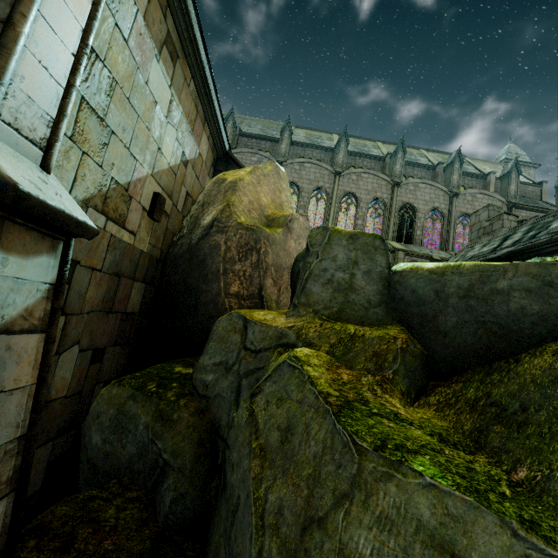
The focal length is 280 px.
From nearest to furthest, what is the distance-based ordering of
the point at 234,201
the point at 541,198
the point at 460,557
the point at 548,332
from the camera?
the point at 460,557 < the point at 548,332 < the point at 234,201 < the point at 541,198

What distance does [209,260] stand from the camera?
4621mm

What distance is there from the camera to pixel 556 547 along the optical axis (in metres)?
1.01

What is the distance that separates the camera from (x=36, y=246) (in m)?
1.95

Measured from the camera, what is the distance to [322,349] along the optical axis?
240cm

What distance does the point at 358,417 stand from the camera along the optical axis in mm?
1481

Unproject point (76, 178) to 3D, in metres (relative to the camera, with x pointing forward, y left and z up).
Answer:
(3.55, 2.58, 1.28)

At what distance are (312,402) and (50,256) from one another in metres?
2.15

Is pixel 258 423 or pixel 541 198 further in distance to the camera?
pixel 541 198

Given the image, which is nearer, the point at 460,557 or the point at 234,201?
the point at 460,557

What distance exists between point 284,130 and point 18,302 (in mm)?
31559

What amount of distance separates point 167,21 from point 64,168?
3.68m

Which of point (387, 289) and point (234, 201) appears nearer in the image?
point (387, 289)

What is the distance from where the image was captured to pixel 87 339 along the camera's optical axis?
4320 millimetres

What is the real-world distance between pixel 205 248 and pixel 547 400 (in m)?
4.34

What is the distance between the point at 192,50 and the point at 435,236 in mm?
43825

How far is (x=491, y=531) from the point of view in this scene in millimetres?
1033

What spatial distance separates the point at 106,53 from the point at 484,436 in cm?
563

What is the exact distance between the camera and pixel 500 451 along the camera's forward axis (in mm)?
1551

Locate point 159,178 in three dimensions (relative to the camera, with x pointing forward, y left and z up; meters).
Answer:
(5.69, 2.43, 2.05)

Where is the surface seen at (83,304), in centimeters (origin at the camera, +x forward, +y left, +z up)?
(408, 286, -38)

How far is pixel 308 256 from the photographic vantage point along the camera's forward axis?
127 inches

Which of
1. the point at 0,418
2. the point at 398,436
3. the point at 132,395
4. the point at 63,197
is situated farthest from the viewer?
the point at 132,395
